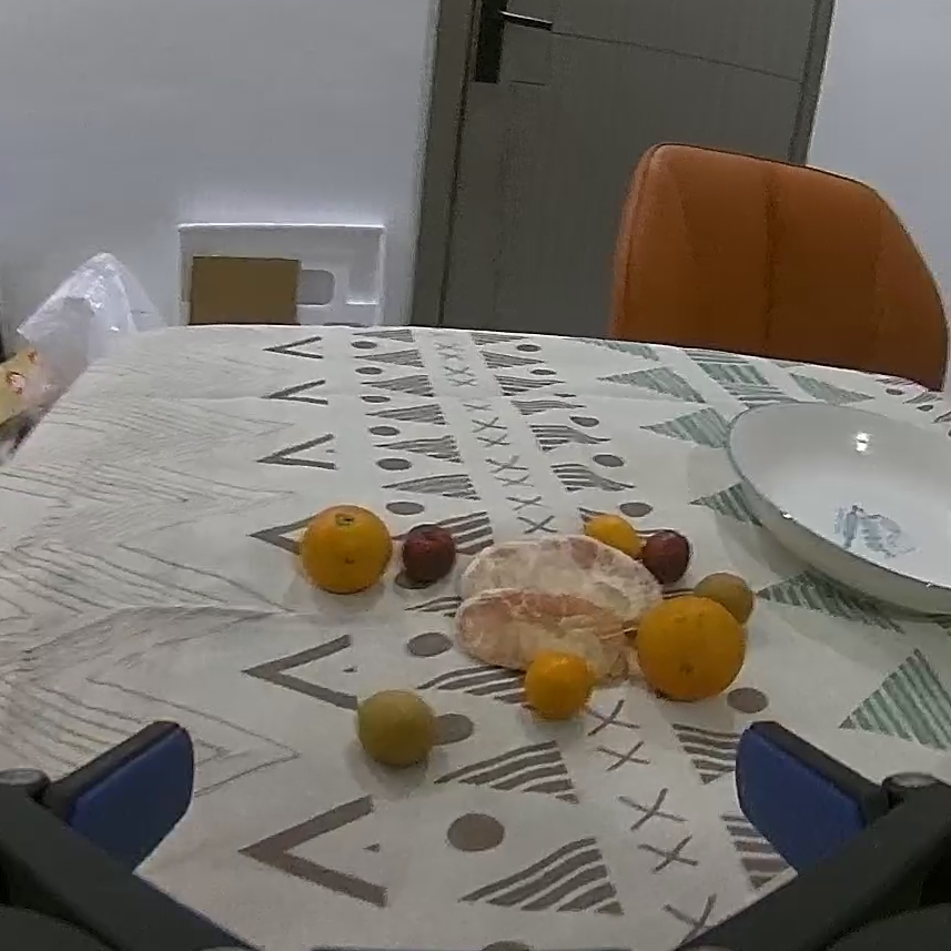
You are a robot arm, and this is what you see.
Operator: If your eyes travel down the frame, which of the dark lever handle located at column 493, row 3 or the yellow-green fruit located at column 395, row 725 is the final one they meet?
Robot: The yellow-green fruit.
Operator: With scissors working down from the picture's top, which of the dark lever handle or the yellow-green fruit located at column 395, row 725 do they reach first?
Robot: The dark lever handle.
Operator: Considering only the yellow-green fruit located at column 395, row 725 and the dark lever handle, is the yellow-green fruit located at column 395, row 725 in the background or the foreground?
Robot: The foreground.
